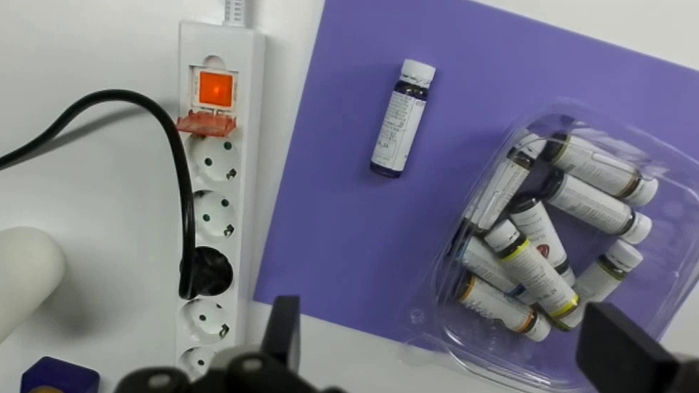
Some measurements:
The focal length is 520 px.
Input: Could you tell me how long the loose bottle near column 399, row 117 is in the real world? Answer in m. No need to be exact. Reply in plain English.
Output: The physical length of the loose bottle near column 399, row 117 comes to roughly 0.08 meters.
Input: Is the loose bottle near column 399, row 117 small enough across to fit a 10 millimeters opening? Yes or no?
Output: No.
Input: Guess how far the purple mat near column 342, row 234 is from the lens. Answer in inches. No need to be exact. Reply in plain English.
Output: Along the camera's viewing axis, the purple mat near column 342, row 234 is 16 inches out.
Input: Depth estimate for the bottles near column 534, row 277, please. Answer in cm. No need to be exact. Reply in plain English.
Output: From the viewpoint of this photo, the bottles near column 534, row 277 is 37 centimeters away.
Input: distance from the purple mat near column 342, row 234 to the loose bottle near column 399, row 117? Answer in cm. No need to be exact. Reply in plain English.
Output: As the crow flies, the purple mat near column 342, row 234 to the loose bottle near column 399, row 117 is 10 centimeters.
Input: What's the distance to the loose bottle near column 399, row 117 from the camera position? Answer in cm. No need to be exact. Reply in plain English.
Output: The camera sees the loose bottle near column 399, row 117 at a depth of 35 centimeters.
